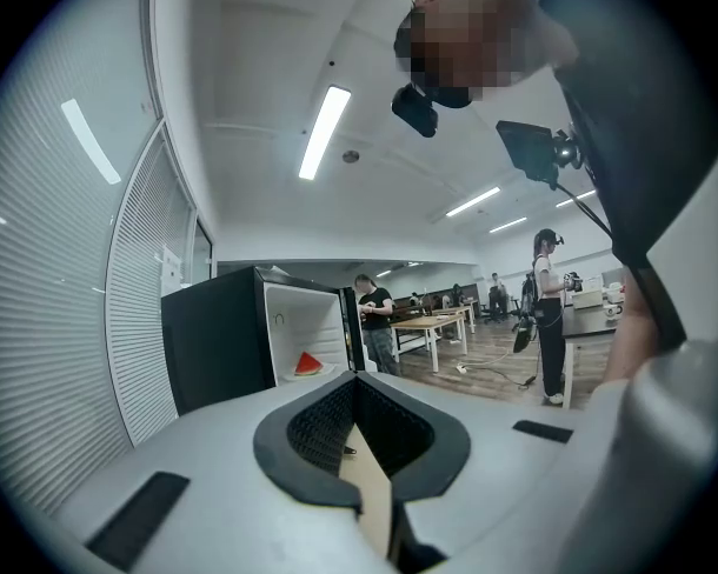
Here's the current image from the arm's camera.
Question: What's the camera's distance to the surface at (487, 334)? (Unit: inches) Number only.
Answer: 147.4

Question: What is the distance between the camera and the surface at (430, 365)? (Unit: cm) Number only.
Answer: 276.0

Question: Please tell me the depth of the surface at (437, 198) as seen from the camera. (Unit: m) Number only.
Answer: 3.974

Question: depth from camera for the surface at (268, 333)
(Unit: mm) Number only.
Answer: 246

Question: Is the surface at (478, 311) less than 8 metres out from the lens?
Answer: Yes

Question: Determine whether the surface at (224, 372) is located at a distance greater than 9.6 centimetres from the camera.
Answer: Yes

